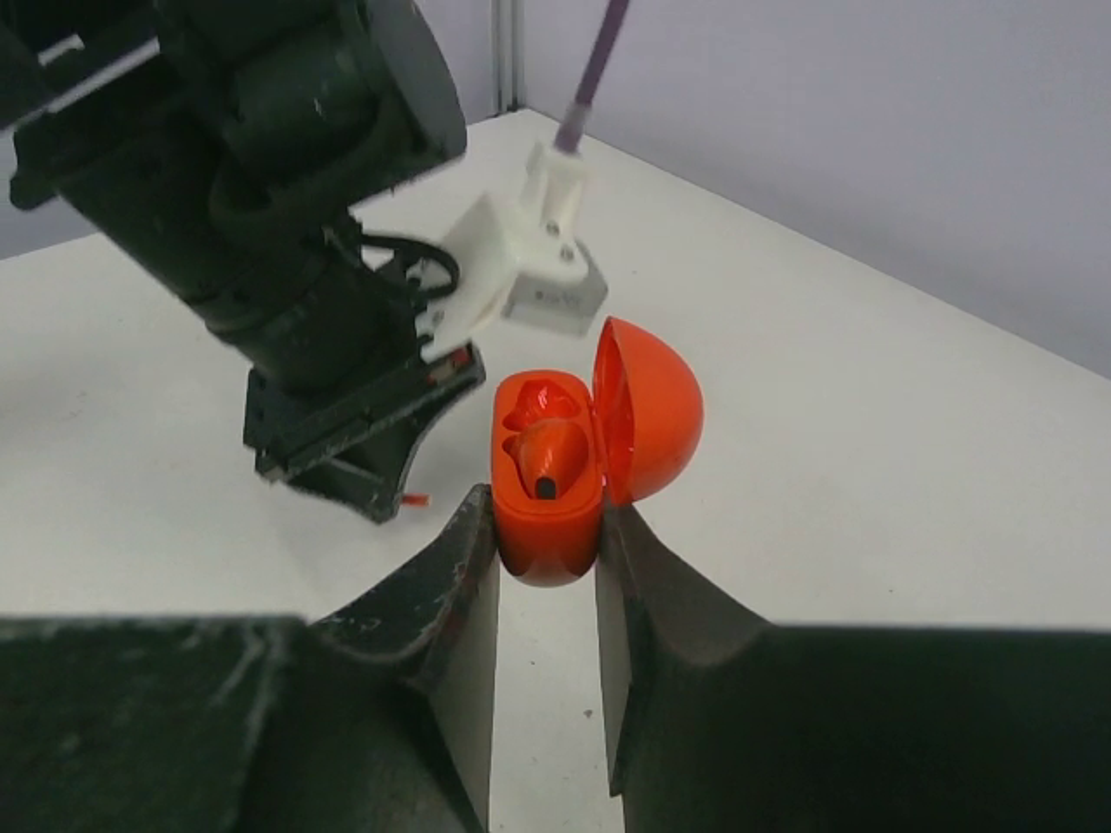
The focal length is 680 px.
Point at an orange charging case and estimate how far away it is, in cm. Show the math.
Position in the image: (573, 452)
Edge pixels: (497, 527), (667, 348)
Size in the image = √((667 - 497)² + (527 - 348)²) = 247 px
Physical size ≈ 4.5 cm
Depth = focal length × physical size / size in the image = 680 × 4.5 / 247 = 12.4 cm
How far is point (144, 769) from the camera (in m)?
0.030
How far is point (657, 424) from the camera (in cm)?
11.5
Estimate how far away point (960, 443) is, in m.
0.445
